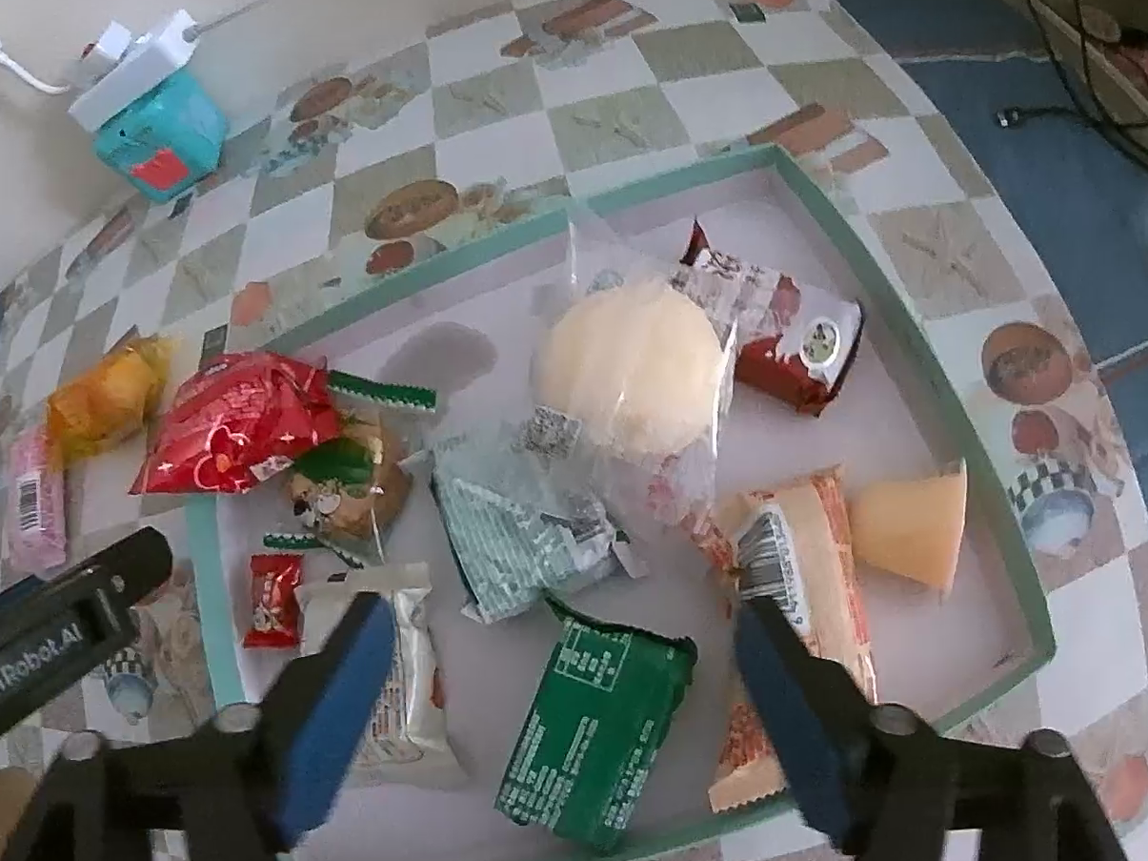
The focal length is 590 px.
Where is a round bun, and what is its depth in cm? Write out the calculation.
Pixel: (631, 359)
Edges: (567, 312), (709, 424)
Span in pixels = sqrt((709 - 567)^2 + (424 - 312)^2) = 181 px
Physical span ≈ 5.3 cm
Depth = focal length * physical span / span in pixels = 590 * 5.3 / 181 = 17.3 cm
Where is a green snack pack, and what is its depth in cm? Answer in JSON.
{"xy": [609, 695], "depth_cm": 16.3}
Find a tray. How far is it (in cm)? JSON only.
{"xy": [455, 317], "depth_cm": 25.0}
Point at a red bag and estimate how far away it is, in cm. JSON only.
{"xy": [239, 420], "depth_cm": 19.9}
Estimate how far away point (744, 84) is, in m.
0.27
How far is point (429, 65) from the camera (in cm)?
33.2
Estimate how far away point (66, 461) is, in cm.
28.2
